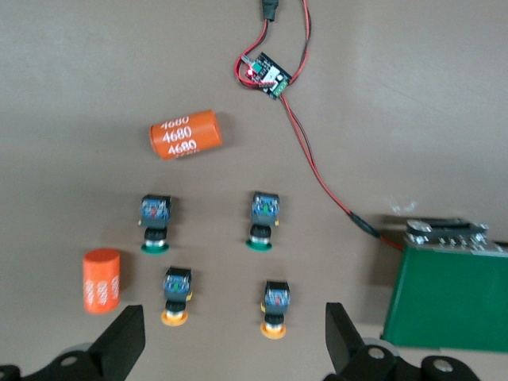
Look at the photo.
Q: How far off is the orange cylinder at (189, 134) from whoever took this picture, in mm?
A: The camera is 367 millimeters from the orange cylinder at (189, 134).
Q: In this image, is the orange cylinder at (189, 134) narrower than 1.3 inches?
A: no
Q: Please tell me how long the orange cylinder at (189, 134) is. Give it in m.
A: Looks like 0.084 meters.
